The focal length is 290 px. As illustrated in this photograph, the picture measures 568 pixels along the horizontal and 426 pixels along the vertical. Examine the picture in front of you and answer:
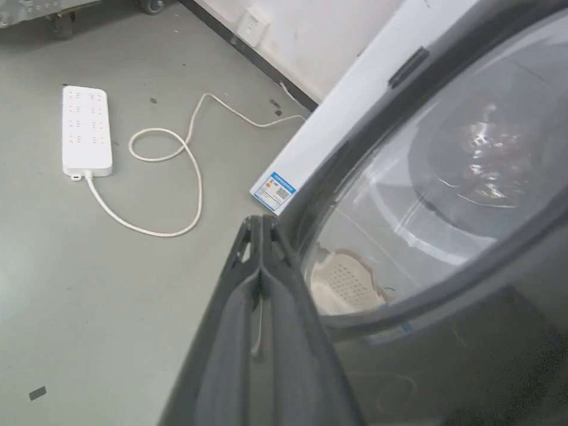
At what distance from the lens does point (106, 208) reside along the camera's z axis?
57.7 centimetres

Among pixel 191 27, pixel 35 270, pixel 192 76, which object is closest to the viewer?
pixel 35 270

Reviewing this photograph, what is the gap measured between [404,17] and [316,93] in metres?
0.745

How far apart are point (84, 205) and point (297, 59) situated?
866 mm

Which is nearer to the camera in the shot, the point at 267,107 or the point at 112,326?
the point at 112,326

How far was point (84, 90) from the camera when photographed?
25.98 inches

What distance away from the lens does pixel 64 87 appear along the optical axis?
26.14 inches

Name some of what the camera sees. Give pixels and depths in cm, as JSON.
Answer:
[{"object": "white power strip", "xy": [87, 129], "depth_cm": 61.4}]

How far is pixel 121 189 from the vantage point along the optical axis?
0.618 metres

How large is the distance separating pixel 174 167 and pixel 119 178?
13.2 cm

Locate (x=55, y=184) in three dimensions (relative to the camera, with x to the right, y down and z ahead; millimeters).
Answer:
(-469, -59, 554)

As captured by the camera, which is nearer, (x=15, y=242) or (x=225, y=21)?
(x=15, y=242)

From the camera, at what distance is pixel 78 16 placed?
2.634ft

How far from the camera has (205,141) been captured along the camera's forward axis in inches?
31.59

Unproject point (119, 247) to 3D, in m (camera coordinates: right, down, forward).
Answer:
(-0.330, 0.070, 0.559)

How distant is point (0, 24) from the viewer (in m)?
0.501

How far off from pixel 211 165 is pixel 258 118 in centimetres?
29.9

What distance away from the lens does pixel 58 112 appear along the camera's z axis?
630 millimetres
